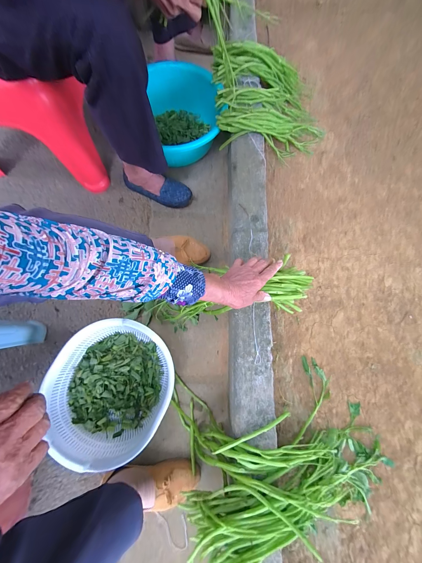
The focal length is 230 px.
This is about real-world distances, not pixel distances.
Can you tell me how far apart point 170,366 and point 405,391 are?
1.911 ft

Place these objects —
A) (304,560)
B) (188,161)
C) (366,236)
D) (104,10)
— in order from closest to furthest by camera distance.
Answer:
1. (104,10)
2. (304,560)
3. (366,236)
4. (188,161)

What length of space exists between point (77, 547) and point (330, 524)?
496mm

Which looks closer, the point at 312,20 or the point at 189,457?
the point at 189,457

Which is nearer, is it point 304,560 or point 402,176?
point 304,560

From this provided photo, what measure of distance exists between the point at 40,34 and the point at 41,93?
221mm

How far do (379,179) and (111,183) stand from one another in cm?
88.4

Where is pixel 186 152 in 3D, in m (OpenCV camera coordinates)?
(-0.074, -0.396, 0.706)

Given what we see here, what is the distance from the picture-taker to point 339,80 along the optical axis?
84.4 cm

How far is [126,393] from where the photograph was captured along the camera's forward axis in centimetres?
60.1

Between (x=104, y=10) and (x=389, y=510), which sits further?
(x=389, y=510)

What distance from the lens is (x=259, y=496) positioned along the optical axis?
427 mm

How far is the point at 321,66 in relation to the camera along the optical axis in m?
0.86

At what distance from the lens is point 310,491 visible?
1.389ft

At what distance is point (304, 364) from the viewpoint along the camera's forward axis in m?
0.58

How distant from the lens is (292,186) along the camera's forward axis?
71.6 cm

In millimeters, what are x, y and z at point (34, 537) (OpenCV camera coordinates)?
(-230, 333, 300)

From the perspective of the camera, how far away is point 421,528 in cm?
49.9

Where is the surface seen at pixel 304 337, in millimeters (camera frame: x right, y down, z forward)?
(242, 145, 597)

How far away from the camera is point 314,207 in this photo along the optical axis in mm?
700

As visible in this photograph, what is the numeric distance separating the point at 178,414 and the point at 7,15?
819 mm

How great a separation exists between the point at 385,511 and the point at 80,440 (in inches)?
27.96

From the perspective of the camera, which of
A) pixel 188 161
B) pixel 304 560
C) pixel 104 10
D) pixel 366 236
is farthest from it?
pixel 188 161
